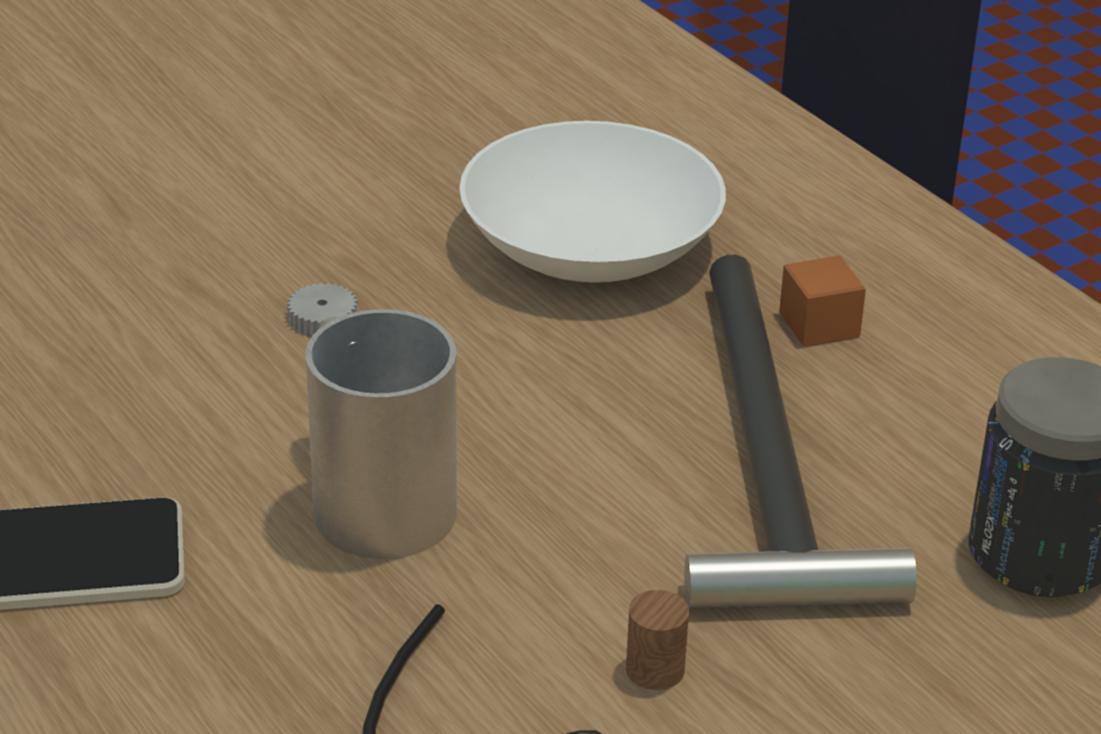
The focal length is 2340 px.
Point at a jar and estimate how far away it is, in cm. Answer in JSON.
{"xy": [1042, 480], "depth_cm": 110.9}
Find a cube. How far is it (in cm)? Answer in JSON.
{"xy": [821, 300], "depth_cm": 130.6}
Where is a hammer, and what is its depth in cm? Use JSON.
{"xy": [779, 490], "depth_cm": 117.9}
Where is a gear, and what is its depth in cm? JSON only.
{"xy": [318, 306], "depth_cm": 132.8}
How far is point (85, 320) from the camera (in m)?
1.33
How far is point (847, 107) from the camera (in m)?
2.74
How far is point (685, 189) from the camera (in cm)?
141.4
